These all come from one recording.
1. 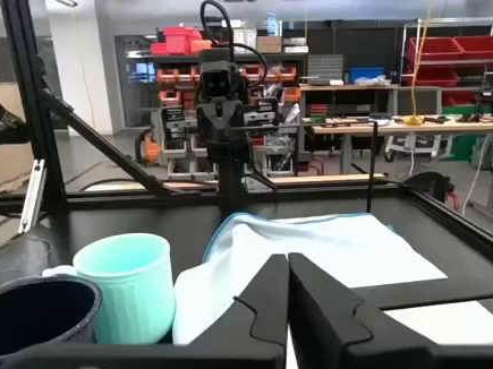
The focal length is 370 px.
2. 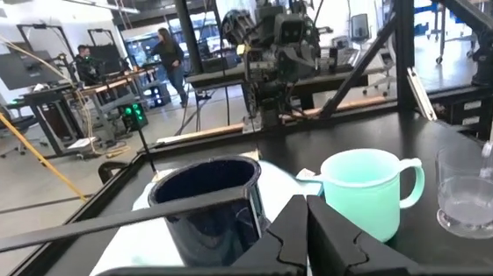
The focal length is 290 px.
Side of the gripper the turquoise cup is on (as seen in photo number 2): right
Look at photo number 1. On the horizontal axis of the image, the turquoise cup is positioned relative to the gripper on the left.
